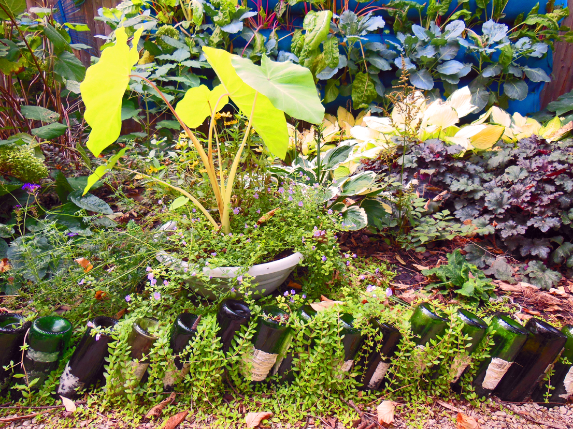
Jaw opening for the dark green bottle at x=531, y=361 (m)? No need to be exact. Leave out the unit.
=> 0.07
Longest visible extent of the large chartreuse leaf at x=108, y=91 (m)? No need to be exact. Leave out the unit.
=> 0.28
